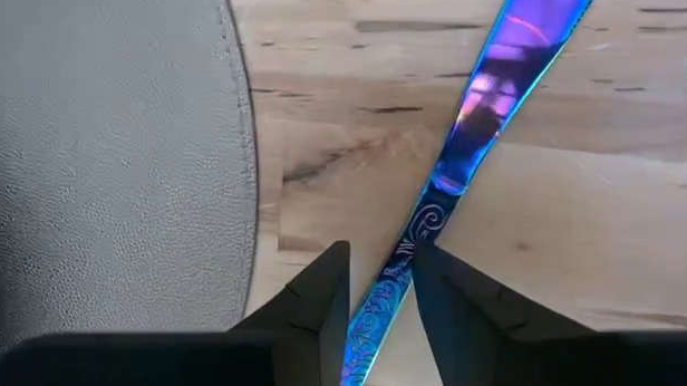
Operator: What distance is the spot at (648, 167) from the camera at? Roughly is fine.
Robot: 4 in.
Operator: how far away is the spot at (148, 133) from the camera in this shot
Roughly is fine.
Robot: 5 in.
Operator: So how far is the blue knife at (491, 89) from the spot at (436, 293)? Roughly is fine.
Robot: 2 in.
